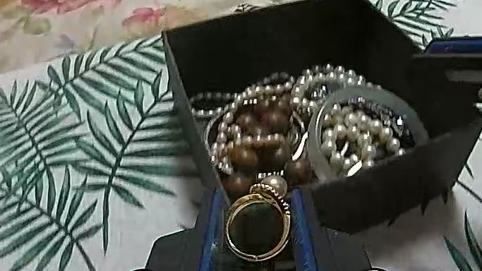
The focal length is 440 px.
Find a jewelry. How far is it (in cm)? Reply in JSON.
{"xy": [257, 227], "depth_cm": 12.9}
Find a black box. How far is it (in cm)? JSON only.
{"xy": [217, 55], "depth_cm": 26.1}
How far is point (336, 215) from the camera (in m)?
0.18
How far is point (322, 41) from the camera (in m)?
0.28
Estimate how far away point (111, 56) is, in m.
0.31
